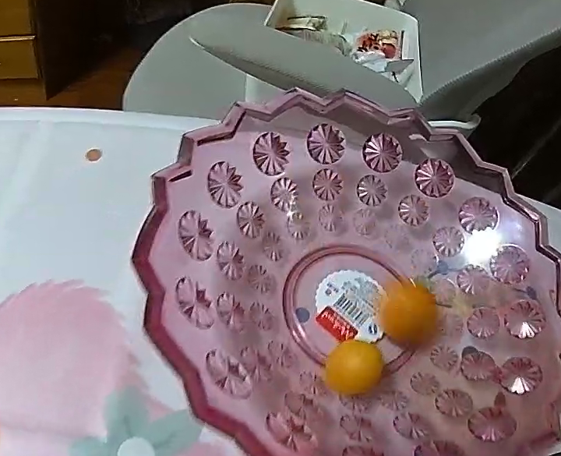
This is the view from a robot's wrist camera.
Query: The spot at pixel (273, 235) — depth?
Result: ~31.6 cm
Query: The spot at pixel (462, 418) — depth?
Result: ~24.7 cm
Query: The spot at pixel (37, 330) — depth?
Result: ~25.8 cm
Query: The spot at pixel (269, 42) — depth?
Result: ~43.3 cm
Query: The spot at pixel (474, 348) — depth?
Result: ~29.2 cm
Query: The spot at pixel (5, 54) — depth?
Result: ~111.2 cm
